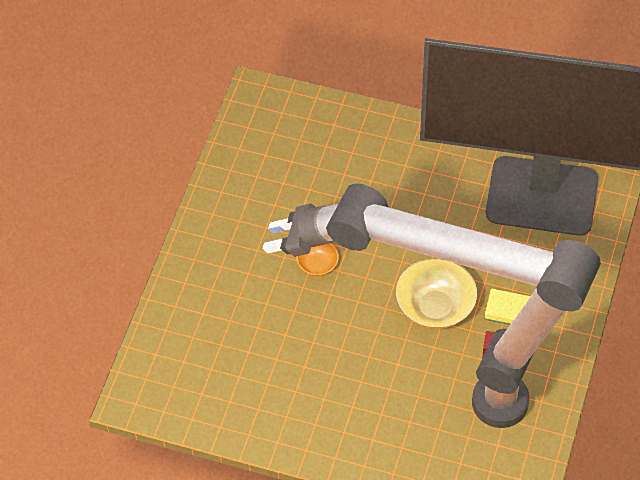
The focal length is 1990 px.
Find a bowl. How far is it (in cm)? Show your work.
Pixel: (436, 293)
Opposite edges: (397, 283), (473, 304)
Apparent size = sqrt((473 - 397)^2 + (304 - 283)^2) = 79 px
Real size: about 15.7 cm
Distance from the camera = focal length * real size / apparent size = 1990 * 15.7 / 79 = 395.5 cm
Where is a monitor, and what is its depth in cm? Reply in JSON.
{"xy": [534, 124], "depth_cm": 391.7}
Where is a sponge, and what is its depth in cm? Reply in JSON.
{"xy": [504, 306], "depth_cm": 395.2}
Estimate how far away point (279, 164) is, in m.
4.18
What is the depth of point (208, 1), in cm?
557.3
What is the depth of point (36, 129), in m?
5.34
